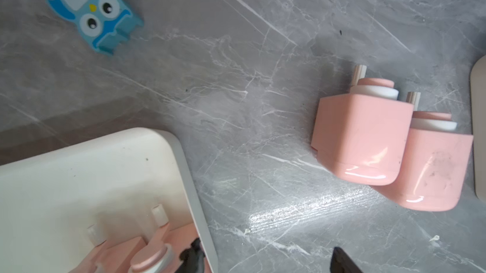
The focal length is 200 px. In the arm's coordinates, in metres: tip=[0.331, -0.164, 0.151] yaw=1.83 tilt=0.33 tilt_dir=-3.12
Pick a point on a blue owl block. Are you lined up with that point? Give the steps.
Blue owl block: pixel (91, 11)
Where the gripper would land: (260, 175)
Gap right in the picture ≈ -0.146 m
Gap up in the picture ≈ 0.148 m
Picture right, in the arm's axes = (cos(yaw), sin(yaw)) = (cos(1.83), sin(1.83)) = (-0.256, 0.967)
Picture up, in the arm's axes = (-sin(yaw), cos(yaw)) = (-0.967, -0.256)
Move = gap right × picture right + gap up × picture up = -0.146 × (-0.256, 0.967) + 0.148 × (-0.967, -0.256) = (-0.106, -0.179) m
Goal = tip + move = (0.331, -0.164) + (-0.106, -0.179) = (0.225, -0.343) m
Length of the move = √((-0.106)² + (-0.179)²) = 0.208 m
Lined up (within 0.02 m)? 0.208 ≥ 0.02, so no
